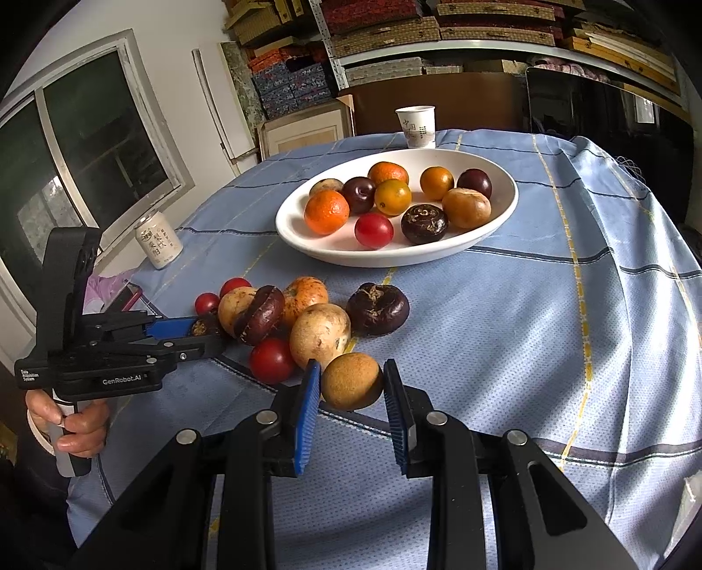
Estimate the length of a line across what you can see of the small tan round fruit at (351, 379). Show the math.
Physical size ≈ 2.6 cm
Edges: (351, 352), (351, 410)
Size in the image = 410 - 352 = 58 px
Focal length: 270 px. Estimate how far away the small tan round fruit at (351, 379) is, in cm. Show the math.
Depth = focal length * physical size / size in the image = 270 * 2.6 / 58 = 12.1 cm
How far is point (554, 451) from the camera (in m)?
0.088
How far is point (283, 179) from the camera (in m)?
0.504
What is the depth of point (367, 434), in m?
0.134
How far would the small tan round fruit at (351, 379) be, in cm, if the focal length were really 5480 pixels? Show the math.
Depth = focal length * physical size / size in the image = 5480 * 2.6 / 58 = 245.7 cm
